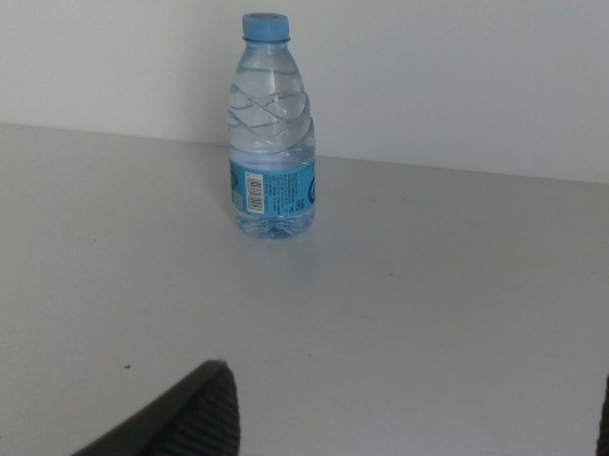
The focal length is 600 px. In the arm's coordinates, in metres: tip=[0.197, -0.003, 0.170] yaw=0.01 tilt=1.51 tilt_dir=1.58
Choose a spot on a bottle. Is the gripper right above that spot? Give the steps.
Bottle: at (272, 127)
Going straight down, the gripper lands: below the picture
Gap right in the picture ~ -0.094 m
Gap up in the picture ~ 0.351 m
Picture right, in the arm's axes = (cos(yaw), sin(yaw)) = (cos(0.01), sin(0.01)) = (1.000, 0.010)
Picture up, in the arm's axes = (-sin(yaw), cos(yaw)) = (-0.010, 1.000)
Move = gap right * picture right + gap up * picture up = -0.094 * (1.000, 0.010) + 0.351 * (-0.010, 1.000) = (-0.098, 0.350) m
New position = tip + move = (0.197, -0.003) + (-0.098, 0.350) = (0.099, 0.347) m
Distance to move = sqrt((-0.098)**2 + 0.350**2) = 0.363 m
Lined up (within 0.02 m)? 0.363 >= 0.02, so no
